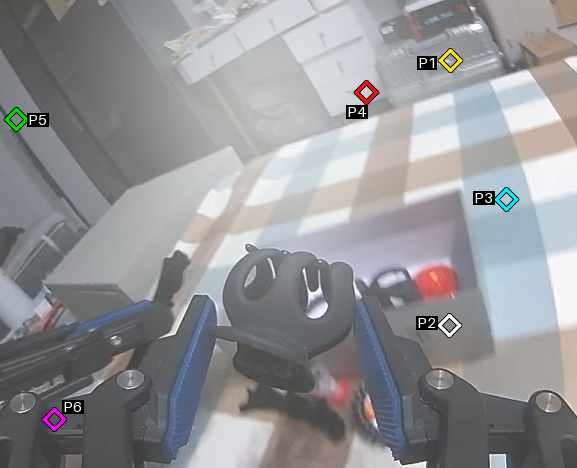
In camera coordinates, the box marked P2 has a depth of 0.19 m.
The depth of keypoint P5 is 2.49 m.
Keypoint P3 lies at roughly 0.29 m from the camera.
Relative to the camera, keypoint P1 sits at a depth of 1.17 m.
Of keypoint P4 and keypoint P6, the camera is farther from keypoint P4.
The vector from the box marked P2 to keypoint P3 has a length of 0.16 m.
